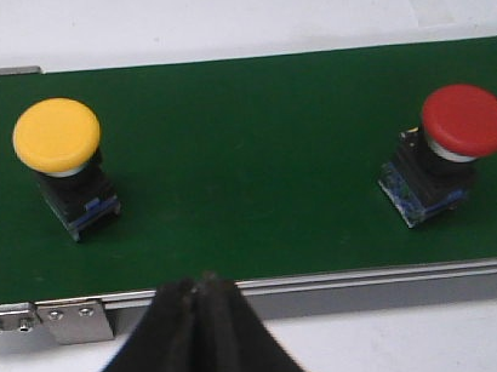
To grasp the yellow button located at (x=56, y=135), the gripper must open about 3.8 cm.
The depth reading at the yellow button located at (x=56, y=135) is 26.4 cm.
